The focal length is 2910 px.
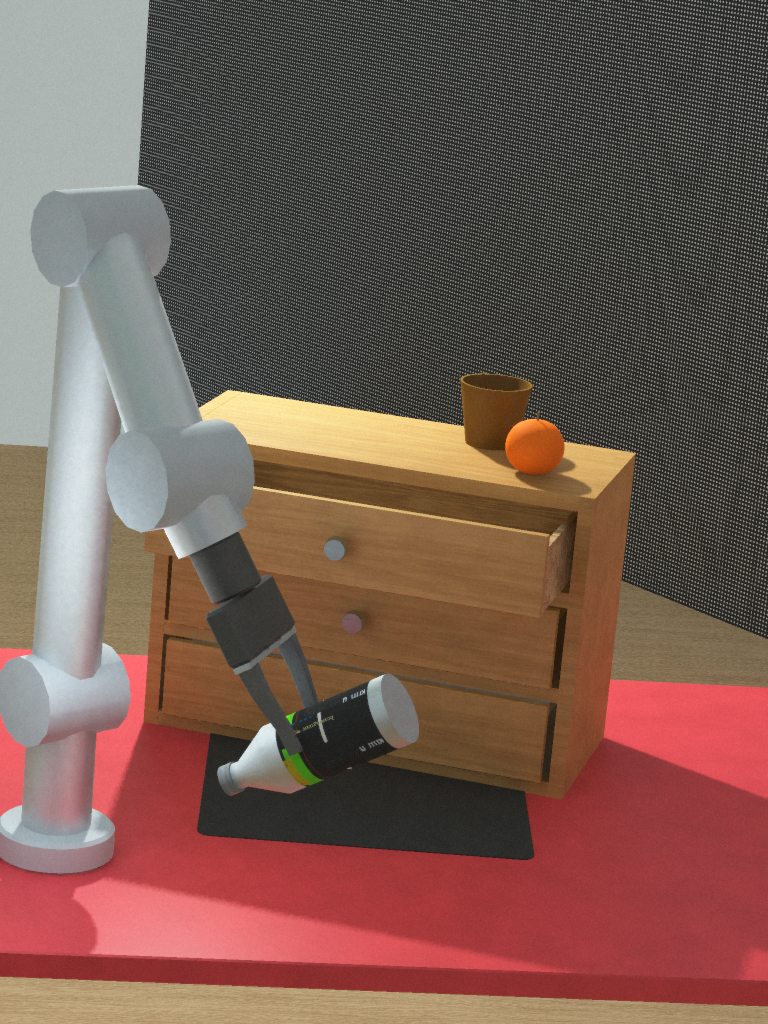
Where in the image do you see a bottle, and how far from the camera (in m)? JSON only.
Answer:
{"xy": [328, 739], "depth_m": 2.718}

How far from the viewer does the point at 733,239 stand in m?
6.830

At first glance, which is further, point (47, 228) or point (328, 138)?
point (328, 138)

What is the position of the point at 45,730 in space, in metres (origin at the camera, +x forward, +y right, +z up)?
(2.997, -0.349, -0.225)

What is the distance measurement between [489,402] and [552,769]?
1.432 ft

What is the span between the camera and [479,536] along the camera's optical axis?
3.213m

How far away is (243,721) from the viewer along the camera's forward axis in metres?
3.460

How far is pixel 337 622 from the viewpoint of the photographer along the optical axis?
3395mm

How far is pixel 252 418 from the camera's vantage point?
11.488ft

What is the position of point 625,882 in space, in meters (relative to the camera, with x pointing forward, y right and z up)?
(3.161, 0.262, -0.402)

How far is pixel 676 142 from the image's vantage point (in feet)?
22.752

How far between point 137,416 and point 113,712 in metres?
0.428

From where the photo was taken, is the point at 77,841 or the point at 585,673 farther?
the point at 585,673

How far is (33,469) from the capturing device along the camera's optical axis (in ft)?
25.475

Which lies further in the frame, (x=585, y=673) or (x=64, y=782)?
(x=585, y=673)

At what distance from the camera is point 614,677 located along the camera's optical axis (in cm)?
652.6

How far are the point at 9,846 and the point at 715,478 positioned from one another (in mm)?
4107

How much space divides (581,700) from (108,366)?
862 mm
